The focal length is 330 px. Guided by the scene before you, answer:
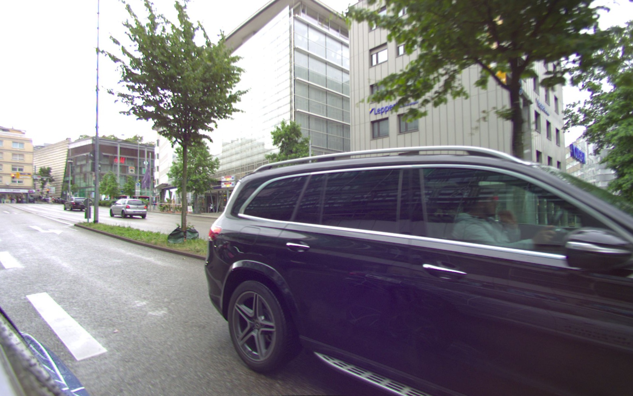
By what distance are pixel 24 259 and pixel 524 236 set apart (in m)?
10.2

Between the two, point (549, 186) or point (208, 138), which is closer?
point (549, 186)

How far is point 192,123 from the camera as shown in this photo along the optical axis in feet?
33.2

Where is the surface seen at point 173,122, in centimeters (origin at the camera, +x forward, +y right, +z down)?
(1029, -430, -225)

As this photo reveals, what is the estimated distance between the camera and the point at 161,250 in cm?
906

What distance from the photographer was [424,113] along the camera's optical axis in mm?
5315

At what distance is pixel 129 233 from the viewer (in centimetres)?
1233

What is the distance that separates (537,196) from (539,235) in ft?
4.91

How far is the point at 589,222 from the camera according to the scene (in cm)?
156

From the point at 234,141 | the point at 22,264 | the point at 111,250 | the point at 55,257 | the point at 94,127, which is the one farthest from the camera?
the point at 234,141

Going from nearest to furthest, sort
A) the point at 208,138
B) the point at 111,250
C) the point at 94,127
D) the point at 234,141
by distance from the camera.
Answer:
the point at 111,250 < the point at 208,138 < the point at 94,127 < the point at 234,141

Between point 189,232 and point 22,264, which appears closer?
point 22,264

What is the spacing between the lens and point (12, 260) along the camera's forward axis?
7826mm

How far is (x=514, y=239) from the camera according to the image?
98.5 inches

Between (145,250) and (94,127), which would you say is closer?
(145,250)

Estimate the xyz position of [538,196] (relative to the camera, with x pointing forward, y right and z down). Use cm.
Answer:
(180, 125, 0)

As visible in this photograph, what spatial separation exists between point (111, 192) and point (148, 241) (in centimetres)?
5740

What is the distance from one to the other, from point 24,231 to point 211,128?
407 inches

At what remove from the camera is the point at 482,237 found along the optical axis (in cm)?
264

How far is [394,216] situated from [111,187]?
6625 cm

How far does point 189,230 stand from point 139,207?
17.0m

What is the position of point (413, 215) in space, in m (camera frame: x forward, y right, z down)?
(2.10, 0.65, 0.11)

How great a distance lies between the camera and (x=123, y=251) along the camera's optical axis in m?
9.12
